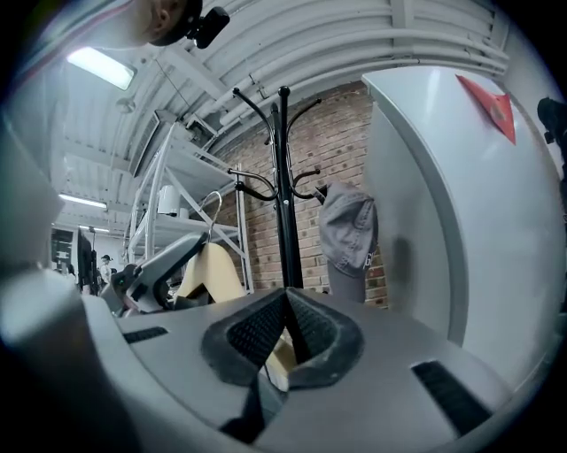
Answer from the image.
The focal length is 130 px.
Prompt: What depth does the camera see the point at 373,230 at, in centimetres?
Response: The camera is 22.4 cm from the point at 373,230.

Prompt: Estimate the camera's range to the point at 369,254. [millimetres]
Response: About 228 mm from the camera.

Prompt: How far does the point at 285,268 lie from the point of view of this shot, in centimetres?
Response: Somewhere near 33.8 cm.

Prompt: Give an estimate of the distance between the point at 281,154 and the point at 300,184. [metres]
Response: Somewhere around 0.623 m.

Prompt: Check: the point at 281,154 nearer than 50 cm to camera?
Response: yes

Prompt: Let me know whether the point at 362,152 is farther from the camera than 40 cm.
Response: yes

